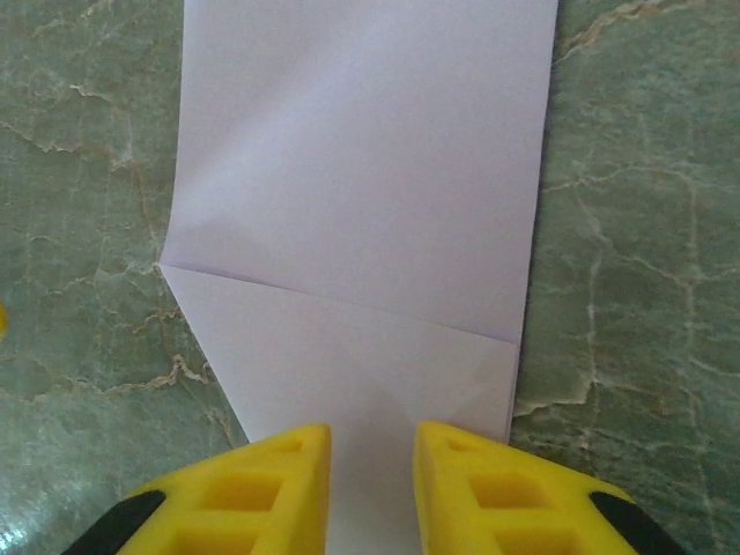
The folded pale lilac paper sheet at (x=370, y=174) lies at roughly 10.0 cm from the camera.
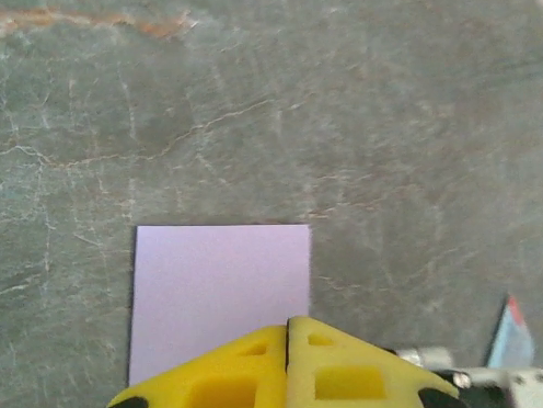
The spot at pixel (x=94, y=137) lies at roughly 16.3 cm from the camera.
